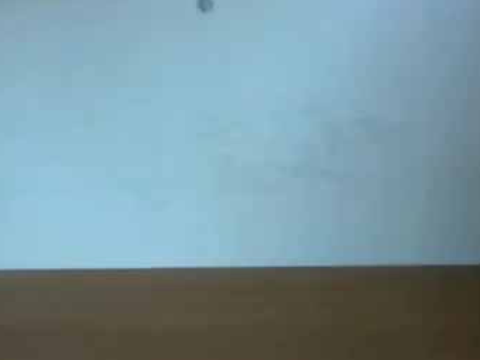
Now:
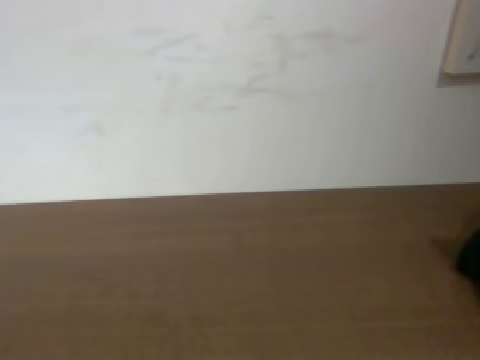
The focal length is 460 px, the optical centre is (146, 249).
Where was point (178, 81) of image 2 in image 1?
[232, 162]
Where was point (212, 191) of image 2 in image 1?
[262, 264]
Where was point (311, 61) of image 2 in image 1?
[361, 146]
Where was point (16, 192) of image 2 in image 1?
[75, 259]
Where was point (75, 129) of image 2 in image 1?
[133, 203]
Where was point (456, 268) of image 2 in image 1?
out of view
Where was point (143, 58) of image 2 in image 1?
[200, 142]
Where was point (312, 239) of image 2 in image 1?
[363, 319]
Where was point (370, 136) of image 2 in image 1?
[421, 216]
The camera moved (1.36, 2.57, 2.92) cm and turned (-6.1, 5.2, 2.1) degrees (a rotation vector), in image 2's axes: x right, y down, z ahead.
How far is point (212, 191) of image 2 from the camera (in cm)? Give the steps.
In image 1: (262, 264)
Lens distortion: small
Corrected for the turn = (262, 264) rotated by (6.1, -5.2, -2.1) degrees = (218, 212)
Parallax in y = 212 - 191 = 21 px
Pixels from centre = 212 - 249 = -37 px
Depth = (focal length · move down - pixels from centre · move ahead) / parallax = (460 · 2.57 - (-37) · 2.92) / 21 = (1182.2 - (-108.04)) / 21 = 1290.24 / 21 = 61.4 cm
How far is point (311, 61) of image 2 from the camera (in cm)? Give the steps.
In image 1: (361, 146)
Lens distortion: small
Corrected for the turn = (361, 146) rotated by (6.1, -5.2, -2.1) degrees = (313, 91)
Parallax in y = 91 - 61 = 30 px
Pixels from centre = 91 - 249 = -158 px
Depth = (focal length · move down - pixels from centre · move ahead) / parallax = (460 · 2.57 - (-158) · 2.92) / 30 = (1182.2 - (-461.36)) / 30 = 1643.56 / 30 = 54.8 cm
